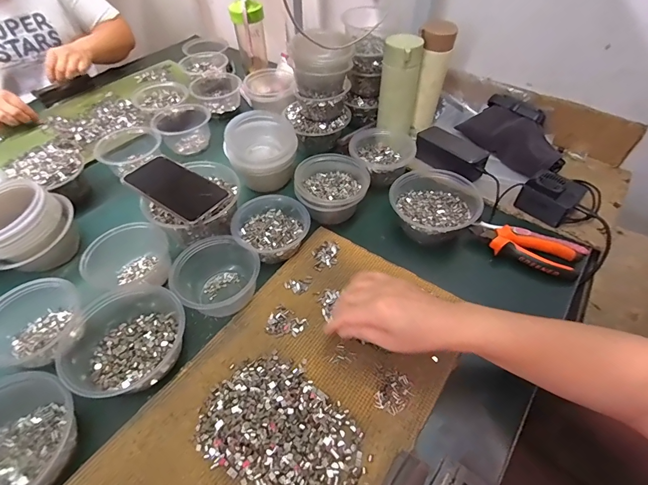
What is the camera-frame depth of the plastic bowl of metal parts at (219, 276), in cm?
48.3
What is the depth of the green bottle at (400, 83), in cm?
63.6
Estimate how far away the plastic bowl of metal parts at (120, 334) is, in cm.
43.4
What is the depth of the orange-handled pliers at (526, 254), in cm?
52.9
